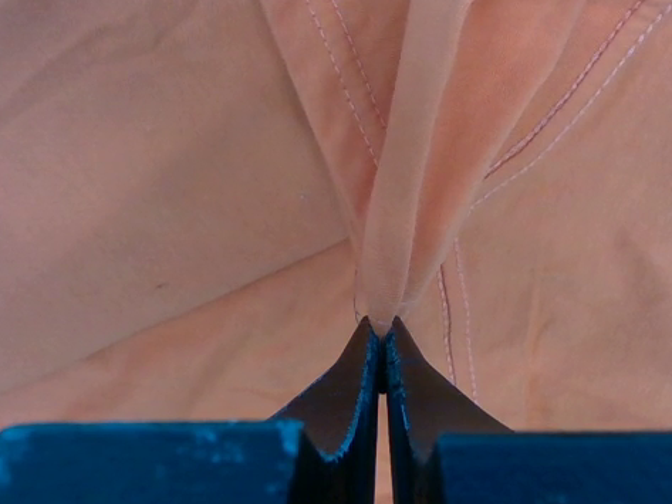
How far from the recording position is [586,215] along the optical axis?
18.0cm

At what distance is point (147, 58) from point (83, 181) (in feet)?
0.133

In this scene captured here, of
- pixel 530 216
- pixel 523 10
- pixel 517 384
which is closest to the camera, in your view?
pixel 523 10

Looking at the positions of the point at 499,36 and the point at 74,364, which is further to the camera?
the point at 74,364

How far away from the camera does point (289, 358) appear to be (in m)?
0.199

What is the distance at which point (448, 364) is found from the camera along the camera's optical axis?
199 mm

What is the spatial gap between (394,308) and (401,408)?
0.207ft

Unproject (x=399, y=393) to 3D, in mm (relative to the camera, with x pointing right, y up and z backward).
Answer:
(11, -24, -94)

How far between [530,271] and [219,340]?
0.356 feet

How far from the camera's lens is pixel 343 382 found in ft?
0.329

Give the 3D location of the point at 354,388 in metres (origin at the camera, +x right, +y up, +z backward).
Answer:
(0.003, -0.024, -0.097)

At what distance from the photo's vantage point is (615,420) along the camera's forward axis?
202 mm

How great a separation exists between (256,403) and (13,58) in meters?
0.131

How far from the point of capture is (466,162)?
0.508 feet

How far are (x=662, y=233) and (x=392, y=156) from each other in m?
0.103

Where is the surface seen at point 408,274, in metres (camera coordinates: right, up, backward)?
(0.021, -0.006, -0.159)

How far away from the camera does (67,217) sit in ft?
0.566

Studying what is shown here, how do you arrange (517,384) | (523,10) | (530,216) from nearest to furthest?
(523,10) → (530,216) → (517,384)

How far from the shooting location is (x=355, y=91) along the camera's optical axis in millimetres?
159

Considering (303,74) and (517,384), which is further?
(517,384)

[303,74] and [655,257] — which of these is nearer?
[303,74]

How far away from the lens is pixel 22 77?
0.157 meters

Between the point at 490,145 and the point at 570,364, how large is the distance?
3.76 inches
